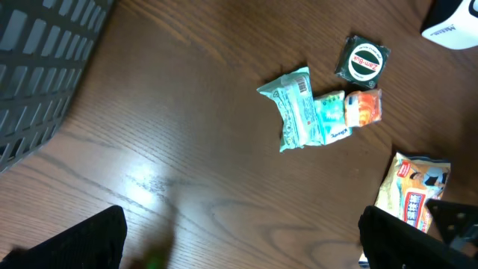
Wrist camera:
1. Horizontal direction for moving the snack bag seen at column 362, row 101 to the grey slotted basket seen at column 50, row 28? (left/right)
left
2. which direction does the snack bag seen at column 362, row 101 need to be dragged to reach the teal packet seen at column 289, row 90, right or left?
left
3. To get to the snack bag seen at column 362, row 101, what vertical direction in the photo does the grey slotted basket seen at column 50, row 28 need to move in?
down
